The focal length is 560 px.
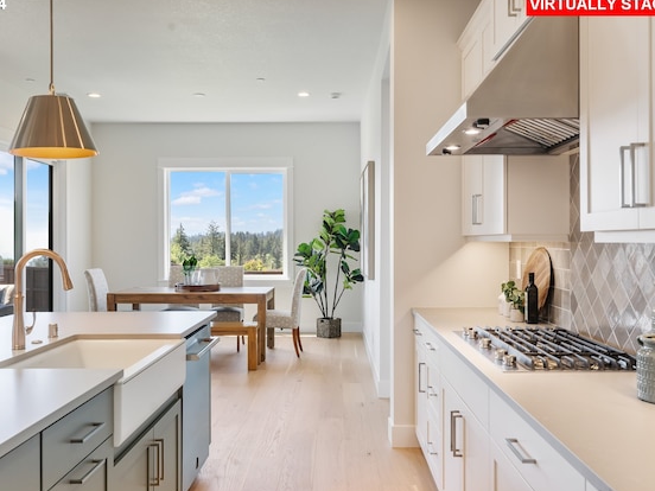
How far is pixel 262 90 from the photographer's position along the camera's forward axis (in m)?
5.95

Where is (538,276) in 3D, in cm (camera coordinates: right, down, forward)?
(111, 17, 293)

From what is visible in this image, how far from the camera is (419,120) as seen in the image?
3.37 metres

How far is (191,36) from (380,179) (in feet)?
6.19

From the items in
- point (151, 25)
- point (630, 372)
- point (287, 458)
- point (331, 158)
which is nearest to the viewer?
point (630, 372)

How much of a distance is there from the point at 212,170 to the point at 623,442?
7145 mm

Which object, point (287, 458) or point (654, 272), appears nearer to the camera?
point (654, 272)

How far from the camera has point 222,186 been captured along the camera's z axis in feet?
25.6

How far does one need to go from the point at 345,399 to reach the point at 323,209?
3.57 m

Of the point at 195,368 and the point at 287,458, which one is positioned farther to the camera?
the point at 287,458

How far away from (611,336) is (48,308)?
21.4 feet

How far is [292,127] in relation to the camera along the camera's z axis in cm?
762

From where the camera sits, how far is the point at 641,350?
1454 millimetres

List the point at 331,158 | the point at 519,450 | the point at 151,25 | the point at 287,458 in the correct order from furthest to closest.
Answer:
the point at 331,158 → the point at 151,25 → the point at 287,458 → the point at 519,450

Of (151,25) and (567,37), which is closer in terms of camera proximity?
(567,37)

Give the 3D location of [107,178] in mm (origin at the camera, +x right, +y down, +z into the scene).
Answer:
(-3015, -919, 7689)

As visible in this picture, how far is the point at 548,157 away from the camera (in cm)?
263

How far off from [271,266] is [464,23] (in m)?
4.97

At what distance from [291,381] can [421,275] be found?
7.17 ft

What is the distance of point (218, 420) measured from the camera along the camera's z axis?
3974 millimetres

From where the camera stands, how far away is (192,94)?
610 cm

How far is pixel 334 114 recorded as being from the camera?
7087mm

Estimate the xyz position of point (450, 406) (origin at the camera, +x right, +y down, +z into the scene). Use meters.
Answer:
(0.51, 0.66, 2.31)
